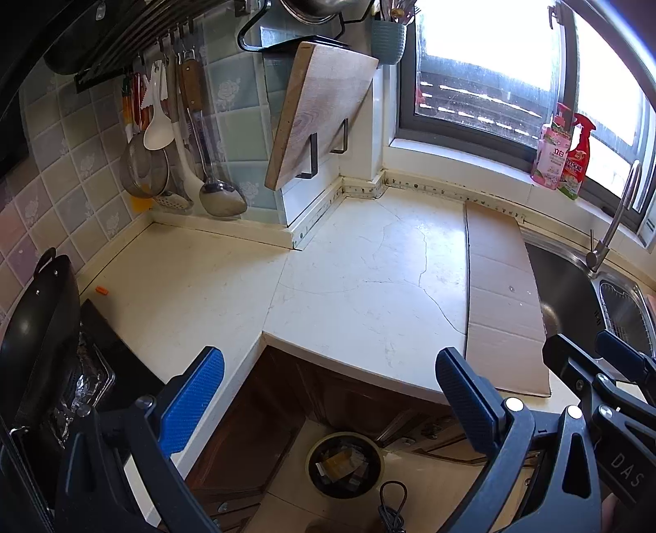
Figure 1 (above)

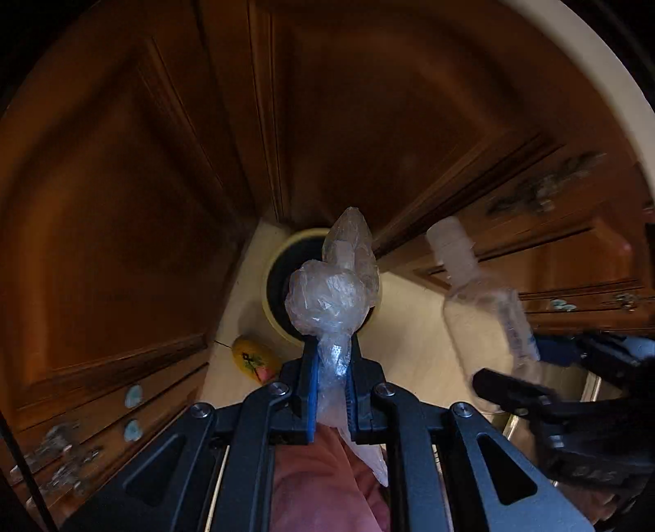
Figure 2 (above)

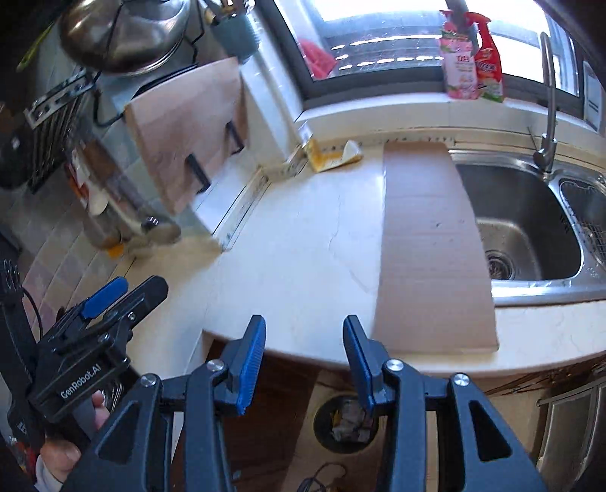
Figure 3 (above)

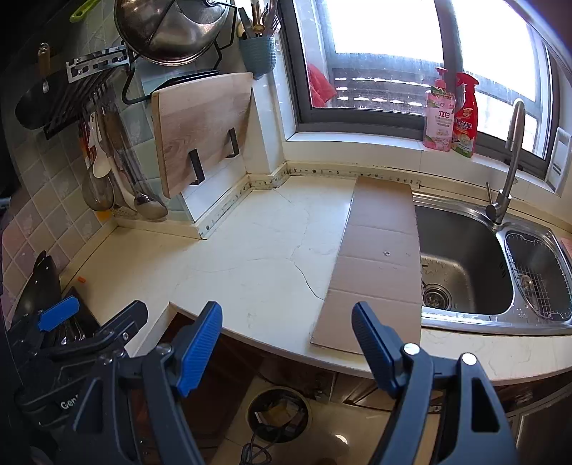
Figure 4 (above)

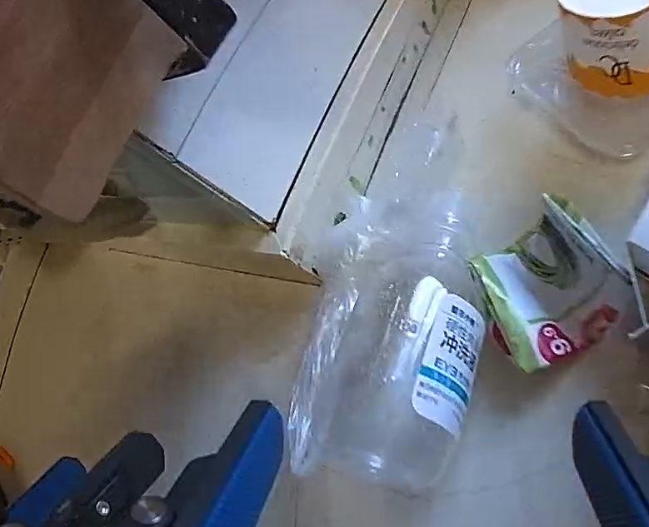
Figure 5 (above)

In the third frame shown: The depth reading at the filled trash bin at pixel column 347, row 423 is 71.1 cm.
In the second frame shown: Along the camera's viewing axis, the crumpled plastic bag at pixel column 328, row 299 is 11.2 cm out.
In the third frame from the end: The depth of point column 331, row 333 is 29.2 cm.
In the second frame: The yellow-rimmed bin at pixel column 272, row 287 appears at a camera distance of 50.6 cm.
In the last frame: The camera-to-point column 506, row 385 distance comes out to 19.9 cm.
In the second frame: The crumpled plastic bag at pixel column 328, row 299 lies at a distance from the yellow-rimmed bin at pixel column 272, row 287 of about 40.9 cm.
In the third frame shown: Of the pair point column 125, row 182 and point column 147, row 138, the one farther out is point column 125, row 182.
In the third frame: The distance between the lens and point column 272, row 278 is 39.0 cm.
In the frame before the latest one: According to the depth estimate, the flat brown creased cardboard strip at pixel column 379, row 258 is 38.3 cm from the camera.
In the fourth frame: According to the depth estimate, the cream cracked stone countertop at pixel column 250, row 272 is 41.9 cm from the camera.
